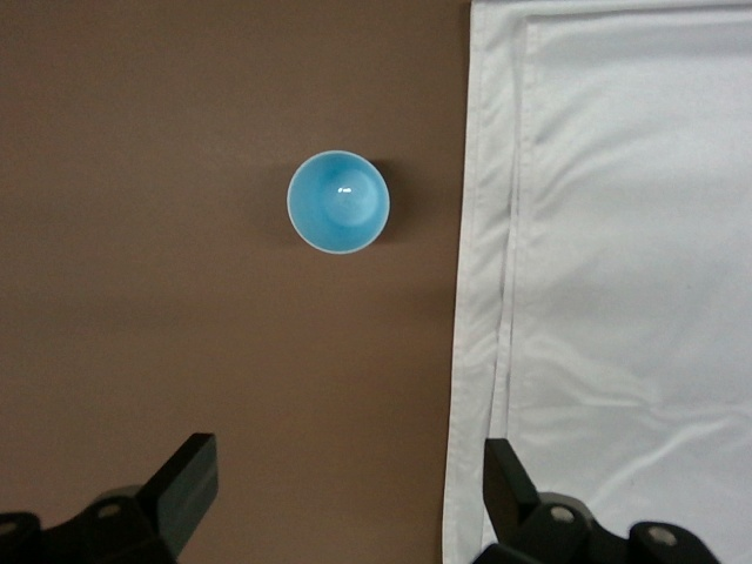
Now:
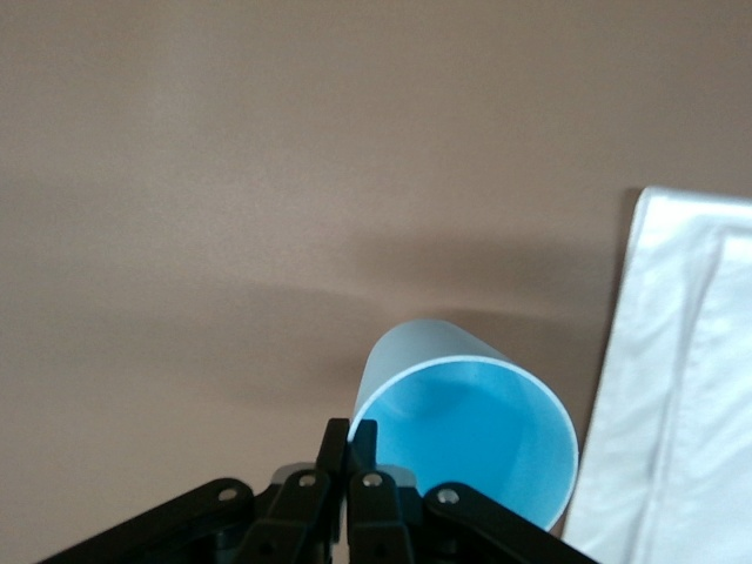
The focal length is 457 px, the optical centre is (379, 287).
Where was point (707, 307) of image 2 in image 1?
[527, 80]
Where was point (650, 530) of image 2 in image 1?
[515, 251]
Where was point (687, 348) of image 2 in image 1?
[521, 114]
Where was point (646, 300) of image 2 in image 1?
[486, 83]
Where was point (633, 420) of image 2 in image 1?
[492, 174]
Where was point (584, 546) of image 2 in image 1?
[473, 270]
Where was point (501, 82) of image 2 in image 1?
out of view
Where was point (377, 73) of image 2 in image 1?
out of view
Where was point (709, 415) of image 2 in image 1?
[543, 161]
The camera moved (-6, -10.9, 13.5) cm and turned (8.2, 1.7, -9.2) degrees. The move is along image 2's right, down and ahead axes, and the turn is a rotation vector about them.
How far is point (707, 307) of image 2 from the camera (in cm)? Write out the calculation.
In image 1: (527, 80)
Lens distortion: small
Without the rotation = (527, 80) rotated by (-8.2, -1.7, 9.2) degrees = (530, 179)
Shift in x = 530 - 707 = -177 px
Pixels from centre = 530 - 379 = 151 px
Depth = (focal length * move right - pixels from centre * move ahead) / shift = (457 * (-6) - 151 * 13.5) / (-177) = (-2742 - 2038.5) / (-177) = -4780.5 / (-177) = 27.0 cm
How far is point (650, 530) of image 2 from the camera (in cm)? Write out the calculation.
In image 1: (515, 251)
Lens distortion: small
Without the rotation = (515, 251) rotated by (-8.2, -1.7, 9.2) degrees = (499, 337)
Shift in y = 337 - 530 = -193 px
Pixels from centre = 337 - 287 = 50 px
Depth = (focal length * move down - pixels from centre * move ahead) / shift = (457 * (-10.9) - 50 * 13.5) / (-193) = (-4981.3 - 675) / (-193) = -5656.3 / (-193) = 29.3 cm
